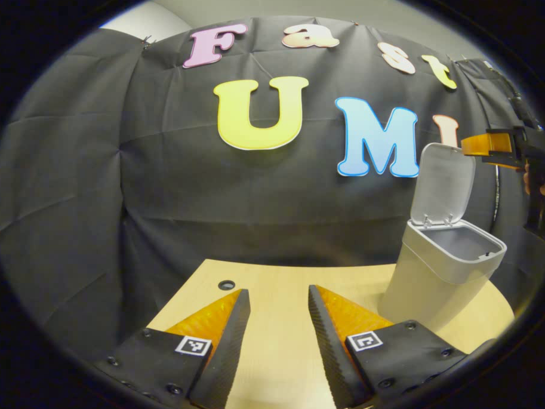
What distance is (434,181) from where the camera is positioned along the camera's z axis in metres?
0.324

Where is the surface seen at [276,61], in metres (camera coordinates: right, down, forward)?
(0.017, -0.636, 0.551)

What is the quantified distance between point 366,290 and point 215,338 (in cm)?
66.4

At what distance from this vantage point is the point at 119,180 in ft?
2.357

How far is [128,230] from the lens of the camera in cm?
78.7

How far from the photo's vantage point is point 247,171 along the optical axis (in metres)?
0.668

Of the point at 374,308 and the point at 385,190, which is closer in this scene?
the point at 374,308

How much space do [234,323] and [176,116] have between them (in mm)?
811

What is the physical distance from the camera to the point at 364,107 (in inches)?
22.36

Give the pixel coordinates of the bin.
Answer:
[439,274]

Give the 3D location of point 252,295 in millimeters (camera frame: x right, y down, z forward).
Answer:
(-66, 350, 577)

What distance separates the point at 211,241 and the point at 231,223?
0.453ft

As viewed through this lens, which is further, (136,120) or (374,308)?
(136,120)

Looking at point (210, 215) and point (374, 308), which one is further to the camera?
point (210, 215)

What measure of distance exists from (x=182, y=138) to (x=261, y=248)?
1.940ft

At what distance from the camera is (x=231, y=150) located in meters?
0.651

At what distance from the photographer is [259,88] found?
23.23 inches

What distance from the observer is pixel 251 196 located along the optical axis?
0.693 metres
